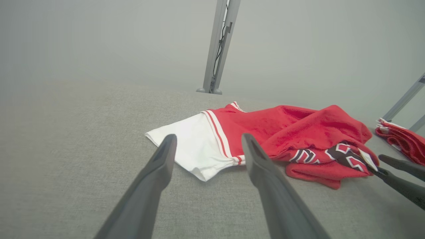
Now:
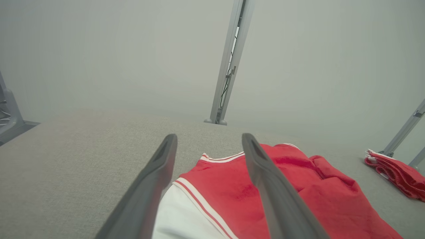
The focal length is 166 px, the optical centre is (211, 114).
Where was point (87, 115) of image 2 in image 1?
[49, 87]
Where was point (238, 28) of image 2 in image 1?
out of view
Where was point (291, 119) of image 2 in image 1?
[291, 87]
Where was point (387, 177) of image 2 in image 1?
[399, 148]
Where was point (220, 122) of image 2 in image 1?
[214, 91]
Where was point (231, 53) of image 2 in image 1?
[227, 6]
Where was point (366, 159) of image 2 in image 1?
[377, 129]
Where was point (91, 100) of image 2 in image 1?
[63, 70]
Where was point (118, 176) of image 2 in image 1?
[85, 166]
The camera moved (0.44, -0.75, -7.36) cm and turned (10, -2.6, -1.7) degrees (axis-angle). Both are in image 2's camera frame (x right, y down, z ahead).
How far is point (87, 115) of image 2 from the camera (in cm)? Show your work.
In image 1: (49, 87)
Lens distortion: too large to triangulate
Estimated depth ≈ 41.5 cm
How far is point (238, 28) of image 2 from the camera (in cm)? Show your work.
In image 1: out of view, so can't triangulate
Estimated depth ≈ 63.8 cm
